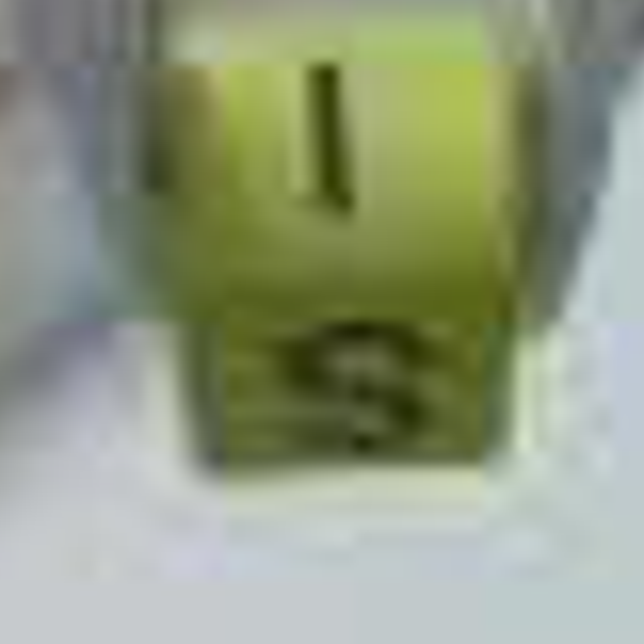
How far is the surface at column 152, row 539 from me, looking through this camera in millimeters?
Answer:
That's 331 mm.
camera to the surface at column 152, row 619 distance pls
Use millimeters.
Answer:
The depth is 320 mm.
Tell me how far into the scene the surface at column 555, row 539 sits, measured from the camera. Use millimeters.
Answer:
Somewhere near 315 mm.
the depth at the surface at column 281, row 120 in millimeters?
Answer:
184 mm from the camera.
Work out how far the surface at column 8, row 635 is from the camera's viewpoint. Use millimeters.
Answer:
Approximately 324 mm.
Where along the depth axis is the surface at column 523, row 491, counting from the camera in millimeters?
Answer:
Its depth is about 324 mm.
